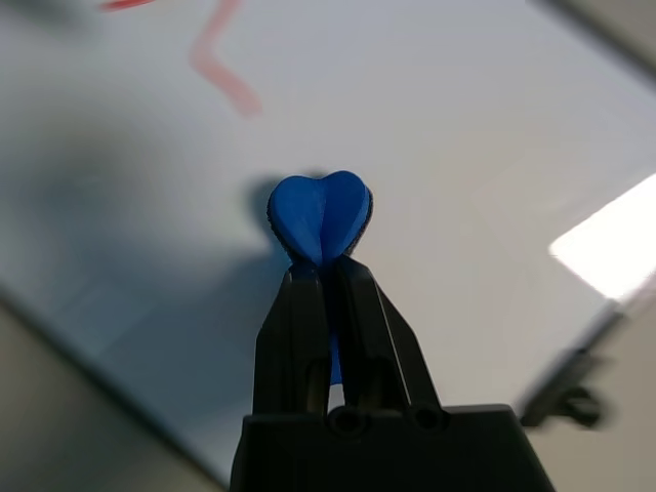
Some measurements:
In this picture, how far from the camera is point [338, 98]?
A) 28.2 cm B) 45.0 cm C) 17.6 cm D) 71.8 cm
C
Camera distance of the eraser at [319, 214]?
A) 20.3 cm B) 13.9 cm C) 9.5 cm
B
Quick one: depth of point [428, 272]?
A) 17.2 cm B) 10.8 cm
A
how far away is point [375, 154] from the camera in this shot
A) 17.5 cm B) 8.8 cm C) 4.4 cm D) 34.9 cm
A
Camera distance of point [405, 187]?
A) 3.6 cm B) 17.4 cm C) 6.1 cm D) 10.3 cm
B
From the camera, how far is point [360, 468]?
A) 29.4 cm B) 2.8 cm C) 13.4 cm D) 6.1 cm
D
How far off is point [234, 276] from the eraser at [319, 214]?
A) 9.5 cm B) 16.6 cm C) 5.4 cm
C
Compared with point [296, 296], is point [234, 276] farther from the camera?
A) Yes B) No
A
